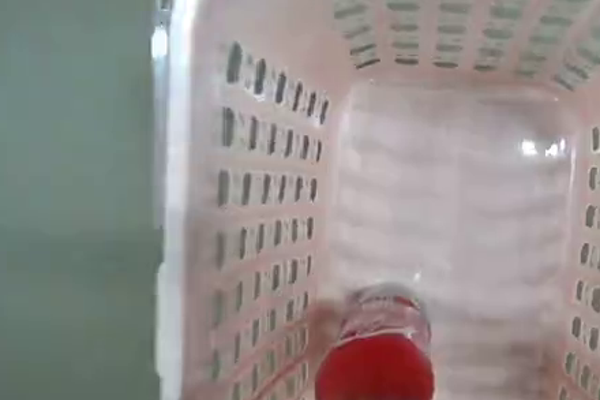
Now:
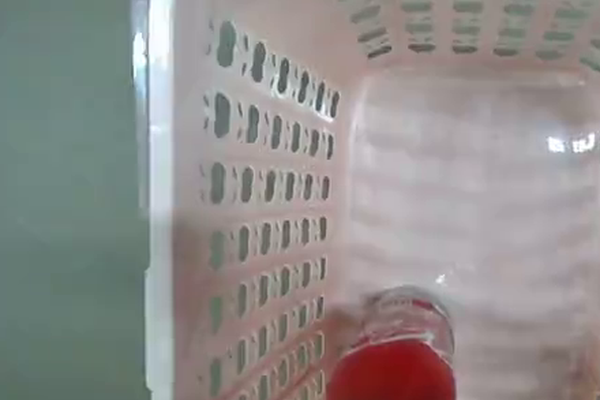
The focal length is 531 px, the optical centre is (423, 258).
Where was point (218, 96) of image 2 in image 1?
[225, 109]
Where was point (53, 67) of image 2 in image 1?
[46, 63]
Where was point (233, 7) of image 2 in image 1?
[242, 29]
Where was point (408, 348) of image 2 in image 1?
[392, 342]
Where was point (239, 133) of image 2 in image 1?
[241, 141]
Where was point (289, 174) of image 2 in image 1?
[282, 177]
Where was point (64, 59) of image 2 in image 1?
[57, 55]
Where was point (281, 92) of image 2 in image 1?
[278, 102]
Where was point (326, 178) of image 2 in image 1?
[314, 180]
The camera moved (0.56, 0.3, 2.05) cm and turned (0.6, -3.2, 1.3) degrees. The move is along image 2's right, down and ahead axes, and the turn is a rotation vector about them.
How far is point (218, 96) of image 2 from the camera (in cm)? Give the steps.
In image 1: (225, 109)
Lens distortion: small
Corrected for the turn = (225, 109) rotated by (-0.6, 3.2, -1.3) degrees = (255, 122)
Shift in x = 255 - 218 = 37 px
Pixels from centre = 255 - 423 = -168 px
Depth = (focal length · move right - pixels from centre · move ahead) / shift = (531 · 0.56 - (-168) · 2.05) / 37 = (297.36 - (-344.4)) / 37 = 641.76 / 37 = 17.3 cm
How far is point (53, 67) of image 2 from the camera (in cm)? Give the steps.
In image 1: (46, 63)
Lens distortion: small
Corrected for the turn = (46, 63) rotated by (-0.6, 3.2, -1.3) degrees = (86, 84)
Shift in x = 86 - 53 = 33 px
Pixels from centre = 86 - 423 = -337 px
Depth = (focal length · move right - pixels from centre · move ahead) / shift = (531 · 0.56 - (-337) · 2.05) / 33 = (297.36 - (-690.85)) / 33 = 988.21 / 33 = 29.9 cm
